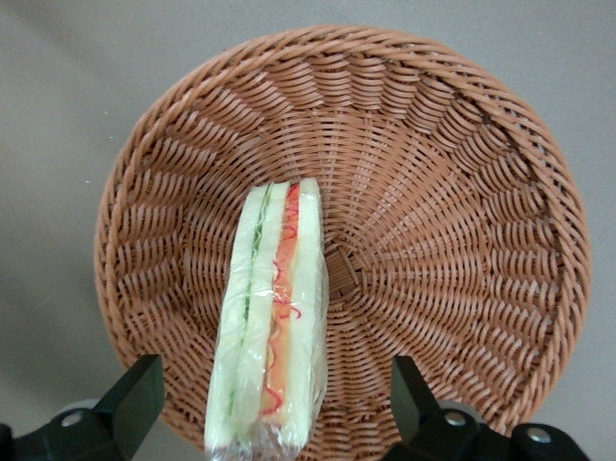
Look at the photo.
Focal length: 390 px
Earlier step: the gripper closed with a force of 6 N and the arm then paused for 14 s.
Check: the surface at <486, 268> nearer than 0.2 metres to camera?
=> No
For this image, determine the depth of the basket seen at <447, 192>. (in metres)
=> It's 0.253 metres away.
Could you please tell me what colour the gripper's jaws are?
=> They are black.
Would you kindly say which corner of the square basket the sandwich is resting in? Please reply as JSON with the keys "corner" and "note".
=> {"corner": null, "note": "The basket is round, so it has no corners."}
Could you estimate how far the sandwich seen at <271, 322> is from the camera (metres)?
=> About 0.194 metres.
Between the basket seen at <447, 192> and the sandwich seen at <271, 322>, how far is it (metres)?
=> They're about 0.142 metres apart.
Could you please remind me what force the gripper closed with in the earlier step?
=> It was 6 N.
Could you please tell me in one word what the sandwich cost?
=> Unknown
